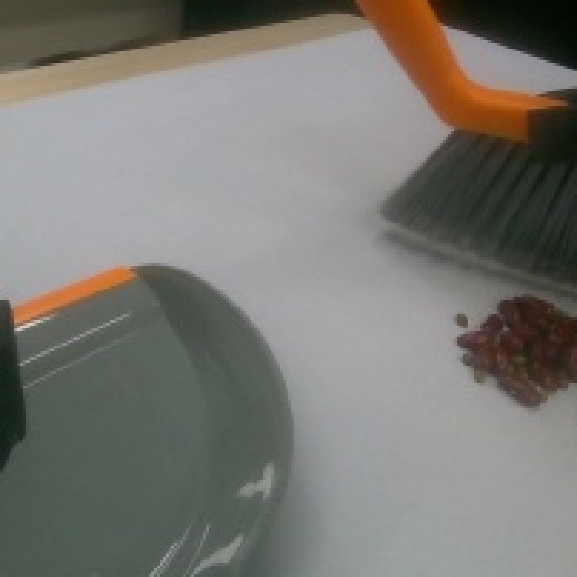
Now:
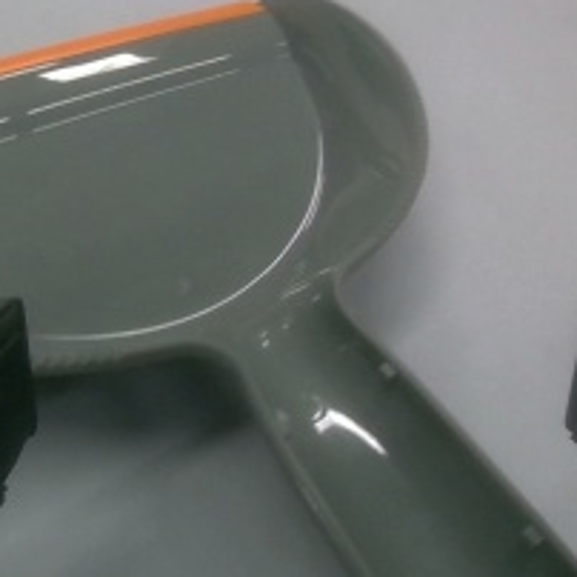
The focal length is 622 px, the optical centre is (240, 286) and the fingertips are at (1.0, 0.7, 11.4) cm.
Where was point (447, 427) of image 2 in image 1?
out of view
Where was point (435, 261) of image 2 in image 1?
[316, 506]
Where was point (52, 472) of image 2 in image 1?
out of view
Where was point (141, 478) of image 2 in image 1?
out of view
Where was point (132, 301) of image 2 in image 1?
out of view
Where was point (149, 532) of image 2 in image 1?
out of view
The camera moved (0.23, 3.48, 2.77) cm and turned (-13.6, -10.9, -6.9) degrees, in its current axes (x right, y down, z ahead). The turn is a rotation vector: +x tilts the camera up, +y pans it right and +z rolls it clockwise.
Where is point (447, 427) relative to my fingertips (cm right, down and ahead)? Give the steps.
Match in image 1: out of view, so can't triangulate
Depth by eye ≈ 13.7 cm
Right of the camera = (x - centre x) * depth / focal length = (447 - 240) * 13.7 / 622 = 4.6 cm
Down from the camera = (y - centre y) * depth / focal length = (427 - 286) * 13.7 / 622 = 3.1 cm
Offset = (right, down, depth) - fingertips = (4.6, 3.1, 13.7) - (1.0, 0.7, 11.4) = (3.6, 2.4, 2.3) cm
Between the fingers? no
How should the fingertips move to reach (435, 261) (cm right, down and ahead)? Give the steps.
Match in image 1: (316, 506)
Lens distortion: small
With the camera's turn undone = (316, 506) rotated by (13.6, 10.9, 6.9) degrees = (415, 369)
Shift in y = 369 - 261 = 108 px
Pixels from centre = 369 - 286 = 83 px
Depth = (focal length * move down - pixels from centre * move ahead) / shift = (622 * 3.48 - 83 * 2.77) / 108 = (2164.56 - 229.91) / 108 = 1934.65 / 108 = 17.9 cm
Right of the camera = (x - centre x) * depth / focal length = (435 - 240) * 17.9 / 622 = 5.6 cm
Down from the camera = (y - centre y) * depth / focal length = (261 - 286) * 17.9 / 622 = -0.7 cm
Offset = (right, down, depth) - fingertips = (5.6, -0.7, 17.9) - (1.0, 0.7, 11.4) = (4.6, -1.4, 6.5) cm
Between the fingers? no
